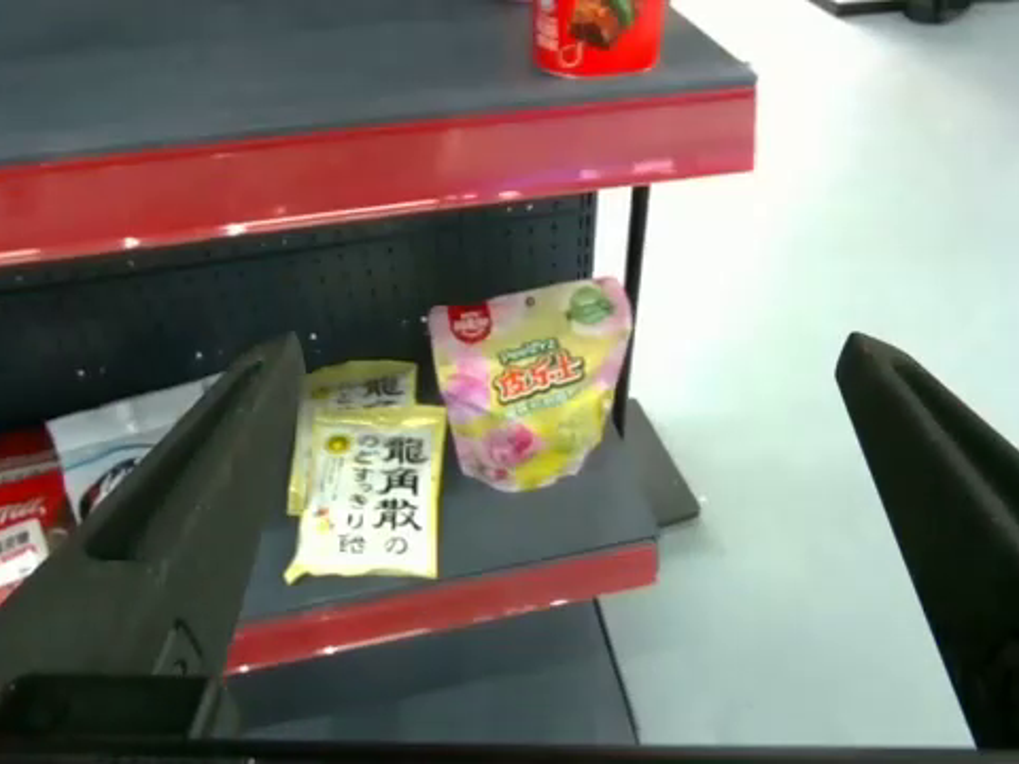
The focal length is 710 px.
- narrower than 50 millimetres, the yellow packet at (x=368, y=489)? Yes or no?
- no
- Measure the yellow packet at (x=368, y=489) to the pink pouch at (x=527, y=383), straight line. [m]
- approximately 0.183 metres
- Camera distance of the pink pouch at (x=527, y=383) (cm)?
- approximately 60.2 centimetres
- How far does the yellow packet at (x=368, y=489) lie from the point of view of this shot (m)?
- approximately 0.651 metres
